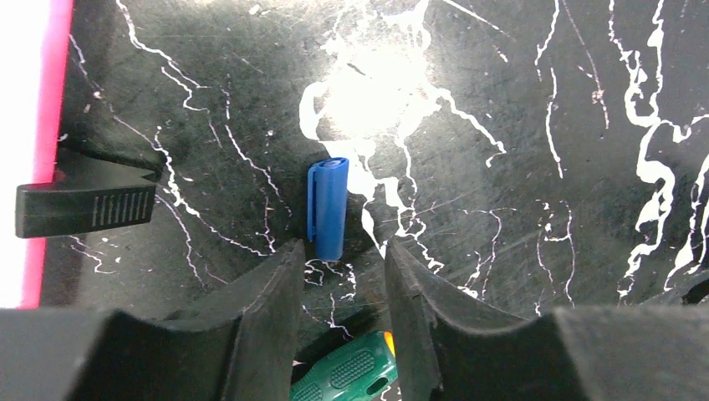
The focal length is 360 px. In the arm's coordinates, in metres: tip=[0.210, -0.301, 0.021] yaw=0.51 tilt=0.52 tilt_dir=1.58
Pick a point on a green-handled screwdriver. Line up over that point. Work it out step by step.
Green-handled screwdriver: at (350, 376)
Spot straight below the gripper: (341, 245)
Offset right in the picture ≈ 0.000 m
Offset up in the picture ≈ -0.058 m
Picture right, in the arm's axes = (cos(yaw), sin(yaw)) = (cos(0.51), sin(0.51)) = (0.873, 0.488)
Picture up, in the arm's axes = (-sin(yaw), cos(yaw)) = (-0.488, 0.873)
Move = offset right × picture right + offset up × picture up = 0.000 × (0.873, 0.488) + (-0.058) × (-0.488, 0.873) = (0.028, -0.051) m
New position = tip + move = (0.210, -0.301) + (0.028, -0.051) = (0.238, -0.352) m
Distance to move = √(0.028² + (-0.051)²) = 0.058 m
Lined up already (within 0.02 m)? 0.058 ≥ 0.02, so no
